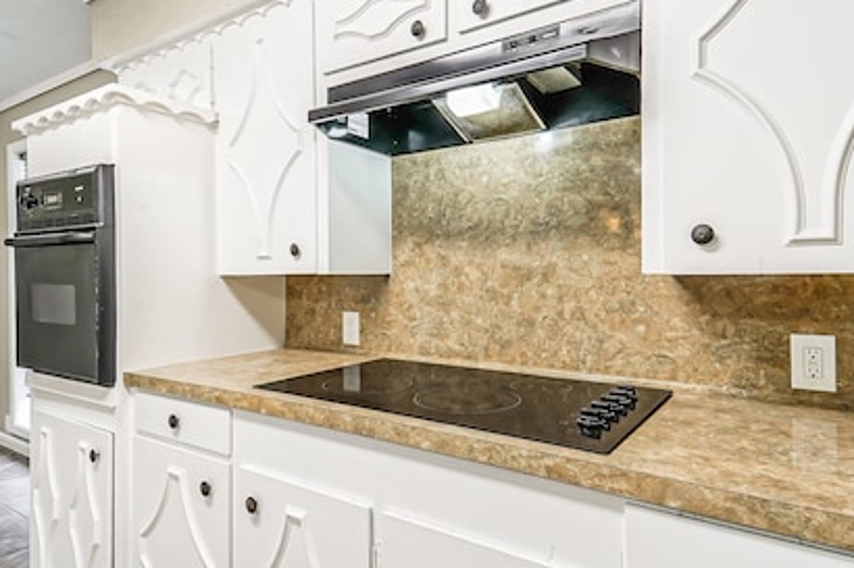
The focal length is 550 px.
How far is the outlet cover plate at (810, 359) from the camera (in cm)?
127.3
